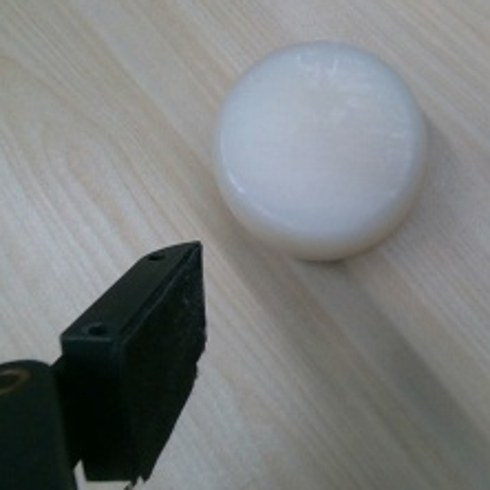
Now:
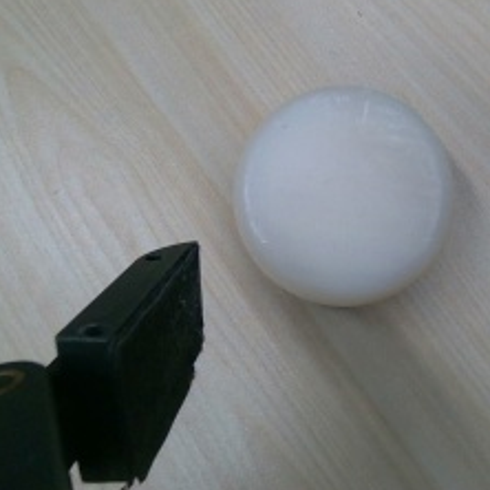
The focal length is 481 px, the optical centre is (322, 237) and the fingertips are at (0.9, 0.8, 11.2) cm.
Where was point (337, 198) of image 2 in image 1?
[311, 146]
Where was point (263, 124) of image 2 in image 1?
[236, 81]
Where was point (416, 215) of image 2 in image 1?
[389, 157]
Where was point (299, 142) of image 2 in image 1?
[271, 94]
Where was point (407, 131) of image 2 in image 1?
[376, 78]
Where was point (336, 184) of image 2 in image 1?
[309, 132]
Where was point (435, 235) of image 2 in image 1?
[412, 175]
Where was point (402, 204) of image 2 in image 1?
[376, 147]
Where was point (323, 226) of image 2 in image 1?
[298, 172]
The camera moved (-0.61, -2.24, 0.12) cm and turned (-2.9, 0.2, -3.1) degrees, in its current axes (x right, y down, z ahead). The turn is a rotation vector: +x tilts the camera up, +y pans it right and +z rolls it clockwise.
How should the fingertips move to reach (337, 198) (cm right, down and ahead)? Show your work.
Same point in image 1: (311, 146)
Lens distortion: small
Corrected for the turn = (311, 146) rotated by (2.9, -0.2, 3.1) degrees = (315, 120)
Disparity in y = 120 - 198 = -78 px
Pixels from centre = 120 - 237 = -117 px
Depth = (focal length × move down - pixels from centre × move ahead) / disparity = (481 × (-2.24) - (-117) × 0.12) / (-78) = (-1077.44 - (-14.04)) / (-78) = -1063.4 / (-78) = 13.6 cm
Right of the camera = (x - centre x) × depth / focal length = (337 - 322) × 13.6 / 481 = 0.4 cm
Down from the camera = (y - centre y) × depth / focal length = (198 - 237) × 13.6 / 481 = -1.1 cm
From the fingertips = (right, down, depth) - fingertips = (0.4, -1.1, 13.6) - (0.9, 0.8, 11.2) = (-0.5, -1.9, 2.4) cm
Is that point where the fingertips would close? no
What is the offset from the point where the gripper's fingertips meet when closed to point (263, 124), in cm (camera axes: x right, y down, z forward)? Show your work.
Same point in image 1: (236, 81)
Lens distortion: small
Corrected for the turn = (236, 81) rotated by (2.9, -0.2, 3.1) degrees = (242, 49)
Disparity in y = 49 - 124 = -75 px
Pixels from centre = 49 - 237 = -188 px
Depth = (focal length × move down - pixels from centre × move ahead) / disparity = (481 × (-2.24) - (-188) × 0.12) / (-75) = (-1077.44 - (-22.56)) / (-75) = -1054.88 / (-75) = 14.1 cm
Right of the camera = (x - centre x) × depth / focal length = (263 - 322) × 14.1 / 481 = -1.7 cm
Down from the camera = (y - centre y) × depth / focal length = (124 - 237) × 14.1 / 481 = -3.3 cm
From the fingertips = (right, down, depth) - fingertips = (-1.7, -3.3, 14.1) - (0.9, 0.8, 11.2) = (-2.6, -4.1, 2.9) cm
Is that point where the fingertips would close? no
